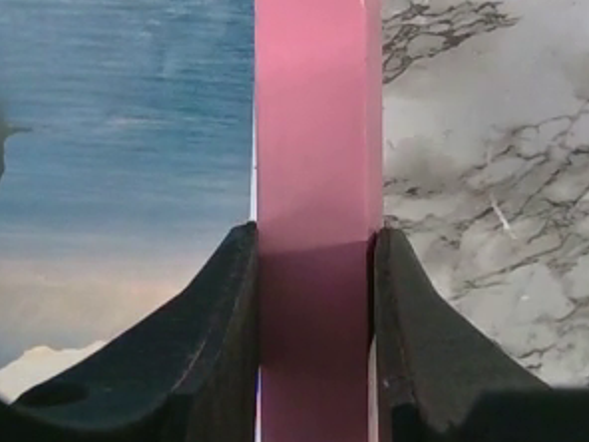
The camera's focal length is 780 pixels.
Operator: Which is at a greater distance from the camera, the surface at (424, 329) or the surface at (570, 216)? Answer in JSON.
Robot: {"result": "surface at (570, 216)"}
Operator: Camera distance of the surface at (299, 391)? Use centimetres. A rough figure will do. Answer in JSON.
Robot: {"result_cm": 14}
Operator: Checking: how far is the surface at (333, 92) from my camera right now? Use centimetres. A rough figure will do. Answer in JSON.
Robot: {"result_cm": 13}
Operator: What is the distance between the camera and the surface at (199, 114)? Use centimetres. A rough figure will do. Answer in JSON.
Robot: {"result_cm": 29}
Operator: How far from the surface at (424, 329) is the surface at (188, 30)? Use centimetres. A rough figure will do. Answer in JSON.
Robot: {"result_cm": 21}
